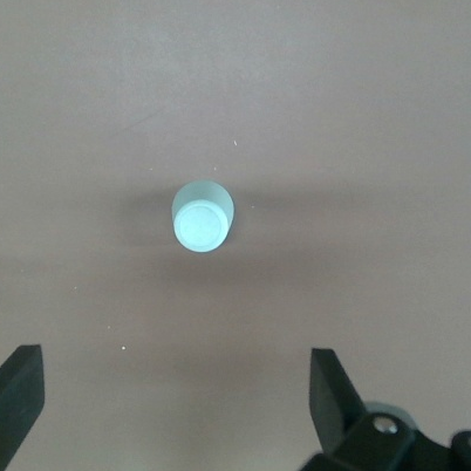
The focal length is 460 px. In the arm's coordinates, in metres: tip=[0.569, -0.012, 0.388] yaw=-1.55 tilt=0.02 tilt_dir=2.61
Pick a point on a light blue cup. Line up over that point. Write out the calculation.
Light blue cup: pixel (202, 204)
Going straight down, the gripper lands at: (201, 211)
Error right in the image ≈ 0.000 m
Error up in the image ≈ 0.007 m
Image right, in the arm's axes = (cos(yaw), sin(yaw)) = (cos(-1.55), sin(-1.55)) = (0.021, -1.000)
Image up, in the arm's axes = (-sin(yaw), cos(yaw)) = (1.000, 0.021)
Move = error right · image right + error up · image up = 0.000 · (0.021, -1.000) + 0.007 · (1.000, 0.021) = (0.007, 0.000) m
New position = tip + move = (0.569, -0.012) + (0.007, 0.000) = (0.576, -0.012) m
Length of the move = √(0.007² + 0.000²) = 0.007 m
Lined up before the move (within 0.02 m)? 0.007 < 0.02, so yes
